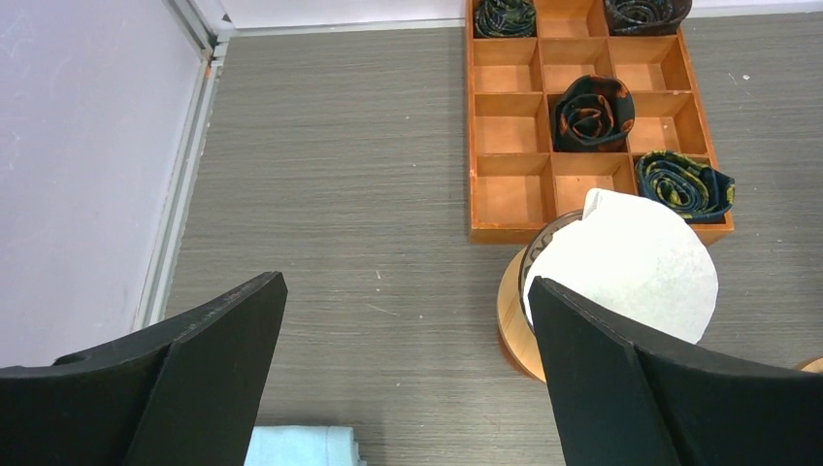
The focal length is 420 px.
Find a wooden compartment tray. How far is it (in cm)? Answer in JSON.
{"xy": [530, 182], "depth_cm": 49.5}
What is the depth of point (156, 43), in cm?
55.2
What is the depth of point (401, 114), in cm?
54.8
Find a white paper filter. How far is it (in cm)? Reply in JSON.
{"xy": [627, 256], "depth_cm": 23.9}
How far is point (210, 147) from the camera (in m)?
0.552
